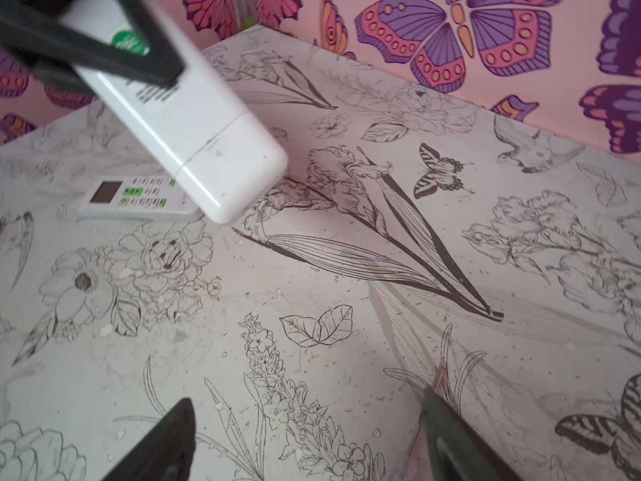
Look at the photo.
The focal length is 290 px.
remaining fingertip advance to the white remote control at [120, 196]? 26.8 centimeters
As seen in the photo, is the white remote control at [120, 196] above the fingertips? Yes
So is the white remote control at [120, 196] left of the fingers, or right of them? Left
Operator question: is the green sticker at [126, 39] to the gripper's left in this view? Yes
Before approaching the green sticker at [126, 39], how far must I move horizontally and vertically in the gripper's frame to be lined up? Left 8.7 centimeters and up 11.0 centimeters
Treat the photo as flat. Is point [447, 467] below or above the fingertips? Below
